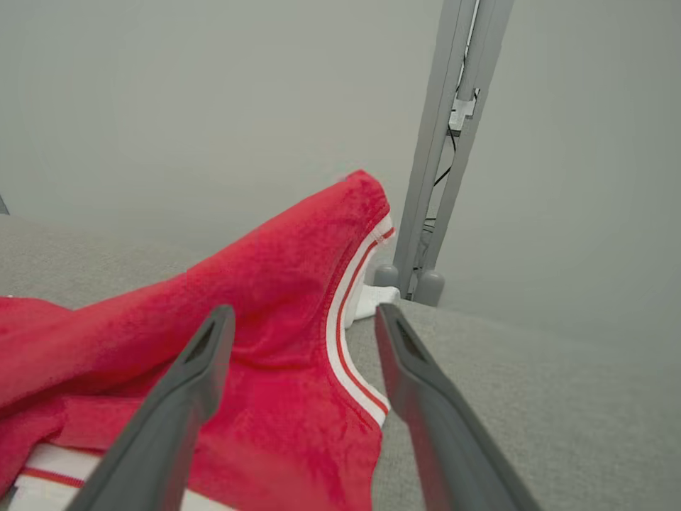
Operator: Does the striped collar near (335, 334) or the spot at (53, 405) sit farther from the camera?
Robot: striped collar near (335, 334)
